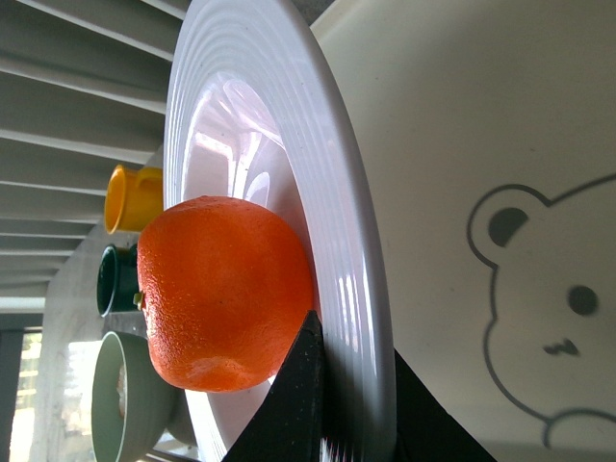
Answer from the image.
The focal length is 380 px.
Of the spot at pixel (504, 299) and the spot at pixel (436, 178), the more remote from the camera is the spot at pixel (436, 178).
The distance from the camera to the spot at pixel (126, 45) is 39.0 cm.
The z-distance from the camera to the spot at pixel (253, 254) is 12.1 cm.
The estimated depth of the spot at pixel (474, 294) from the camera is 16.5 cm.
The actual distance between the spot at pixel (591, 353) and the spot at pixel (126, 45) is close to 45.1 cm.
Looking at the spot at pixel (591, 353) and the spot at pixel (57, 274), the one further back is the spot at pixel (57, 274).
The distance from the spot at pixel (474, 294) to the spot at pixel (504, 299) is 1.3 cm.
